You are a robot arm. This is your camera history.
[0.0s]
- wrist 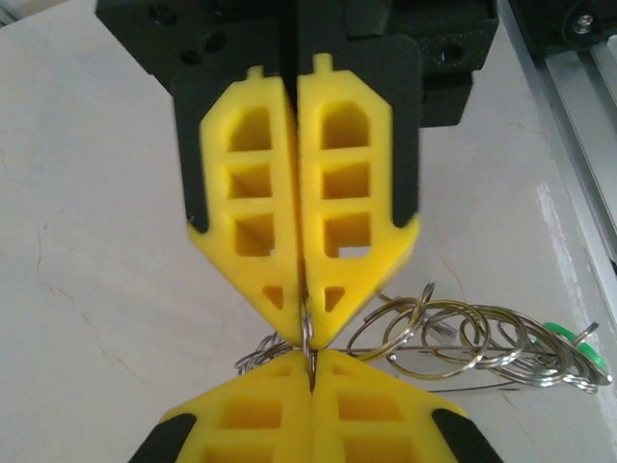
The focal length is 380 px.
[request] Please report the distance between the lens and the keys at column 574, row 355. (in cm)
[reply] 17.9
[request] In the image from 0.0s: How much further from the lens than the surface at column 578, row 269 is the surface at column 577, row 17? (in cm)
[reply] 4.7
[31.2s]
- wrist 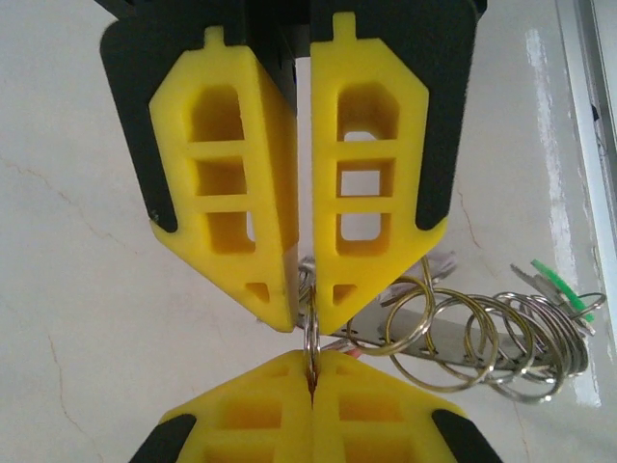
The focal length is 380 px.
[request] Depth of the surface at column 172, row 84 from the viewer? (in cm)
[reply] 6.5
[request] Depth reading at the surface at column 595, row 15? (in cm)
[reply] 22.8
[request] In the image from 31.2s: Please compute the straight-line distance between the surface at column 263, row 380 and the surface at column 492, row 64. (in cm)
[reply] 25.0
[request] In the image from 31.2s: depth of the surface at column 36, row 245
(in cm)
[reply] 33.9
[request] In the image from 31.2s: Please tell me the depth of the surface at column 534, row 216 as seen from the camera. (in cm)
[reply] 23.1
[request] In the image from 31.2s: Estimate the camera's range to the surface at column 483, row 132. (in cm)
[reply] 24.1
